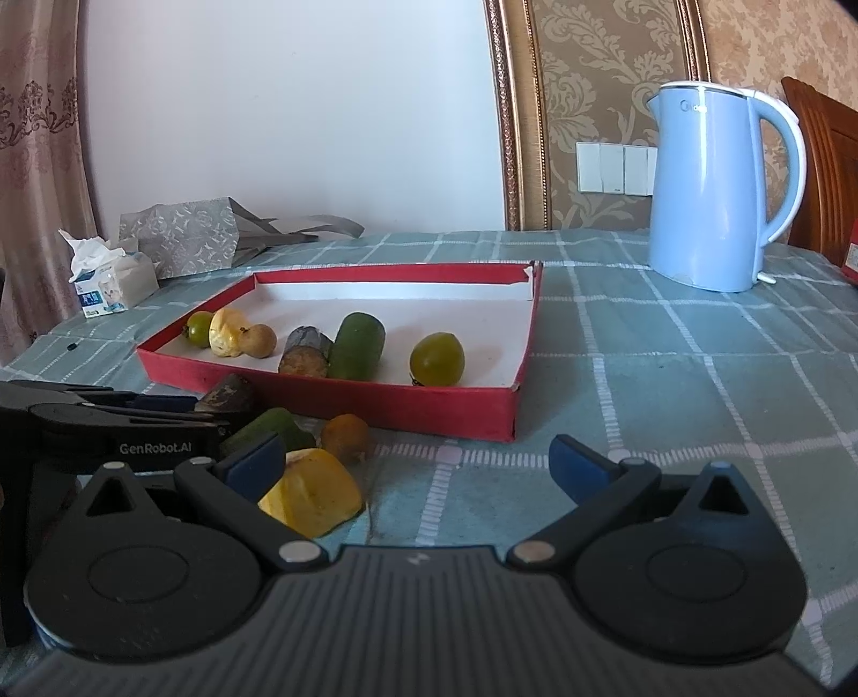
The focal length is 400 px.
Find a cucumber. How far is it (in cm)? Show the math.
Position in the image: (355, 351)
Endpoints: (334, 342), (380, 353)
Apparent size = sqrt((380 - 334)^2 + (353 - 342)^2) = 47 px
Actual size: about 3.3 cm
Distance from the camera = focal length * actual size / apparent size = 400 * 3.3 / 47 = 28.1 cm
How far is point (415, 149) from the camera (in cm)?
73.9
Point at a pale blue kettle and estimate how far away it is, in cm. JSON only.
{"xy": [710, 231], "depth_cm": 33.5}
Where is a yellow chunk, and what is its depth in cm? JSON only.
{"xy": [317, 495], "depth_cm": 15.8}
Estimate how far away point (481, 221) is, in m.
0.778
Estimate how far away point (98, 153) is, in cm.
87.5
